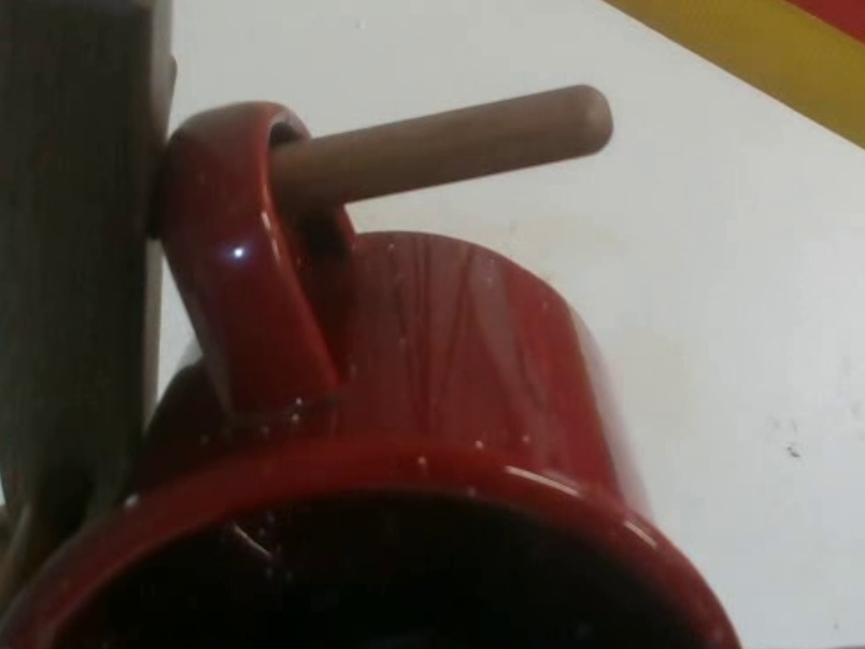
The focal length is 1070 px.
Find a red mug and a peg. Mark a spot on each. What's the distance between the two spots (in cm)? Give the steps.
Red mug: at (452, 388), depth ≈ 13.9 cm
Peg: at (452, 146), depth ≈ 13.5 cm
Offset across the image ≈ 3.1 cm
Depth offset = 13.9 - 13.5 = 0.4 cm
Straight-line distance = √(offset across the image² + depth offset²) = √(3.1² + 0.4²) = 3.1 cm
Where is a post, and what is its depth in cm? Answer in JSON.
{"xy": [59, 175], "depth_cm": 12.3}
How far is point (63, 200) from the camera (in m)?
0.127
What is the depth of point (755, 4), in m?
0.889
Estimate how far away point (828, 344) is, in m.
0.545
